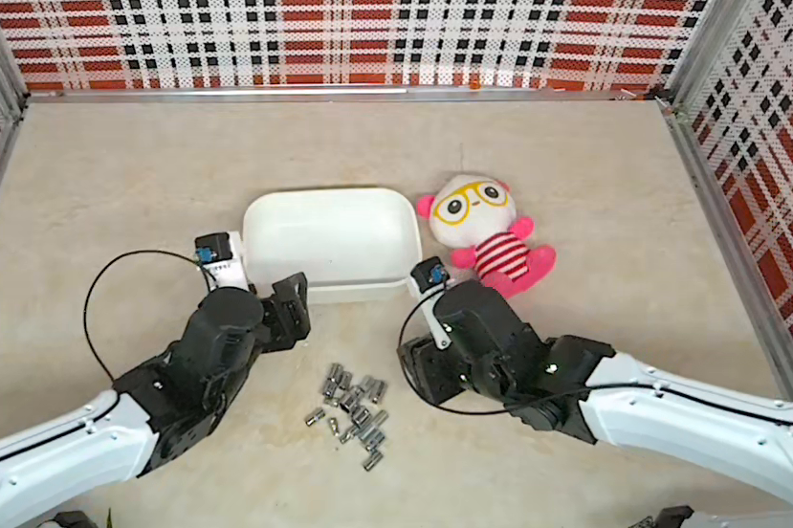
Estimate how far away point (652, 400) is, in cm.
54.3
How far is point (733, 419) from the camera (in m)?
0.499
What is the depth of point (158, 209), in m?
1.088
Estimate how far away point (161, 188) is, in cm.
111.9
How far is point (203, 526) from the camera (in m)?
0.807
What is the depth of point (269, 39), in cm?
122.2
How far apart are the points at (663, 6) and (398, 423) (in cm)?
79.0
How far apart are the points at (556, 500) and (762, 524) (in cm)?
29.2
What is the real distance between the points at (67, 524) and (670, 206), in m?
0.934
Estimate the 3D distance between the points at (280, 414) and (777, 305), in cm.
74.1
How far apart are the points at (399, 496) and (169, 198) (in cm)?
54.7
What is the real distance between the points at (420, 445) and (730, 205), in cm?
67.1
